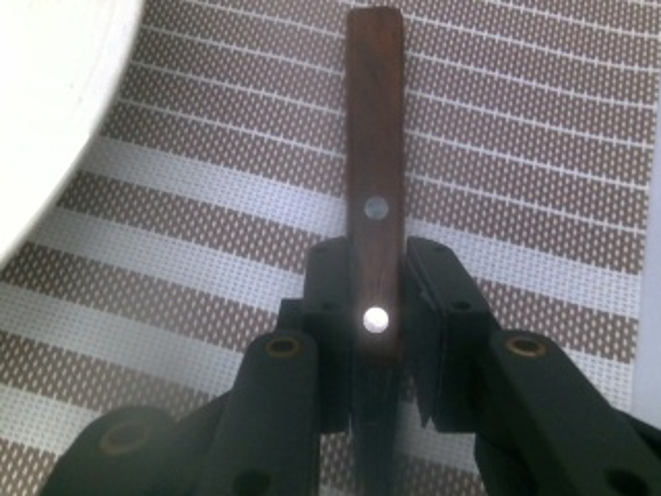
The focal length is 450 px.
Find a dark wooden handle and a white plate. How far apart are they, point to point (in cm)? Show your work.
Dark wooden handle: at (374, 46), depth ≈ 9.2 cm
White plate: at (13, 63), depth ≈ 10.8 cm
Offset across the image ≈ 8.7 cm
Depth offset = 10.8 - 9.2 = 1.6 cm
Distance = sqrt(offset across the image^2 + depth offset^2) = sqrt(8.7^2 + 1.6^2) = 8.8 cm
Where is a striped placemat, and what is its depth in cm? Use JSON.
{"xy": [116, 319], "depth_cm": 11.0}
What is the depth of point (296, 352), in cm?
6.6
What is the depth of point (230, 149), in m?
0.12
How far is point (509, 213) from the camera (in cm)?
11.7
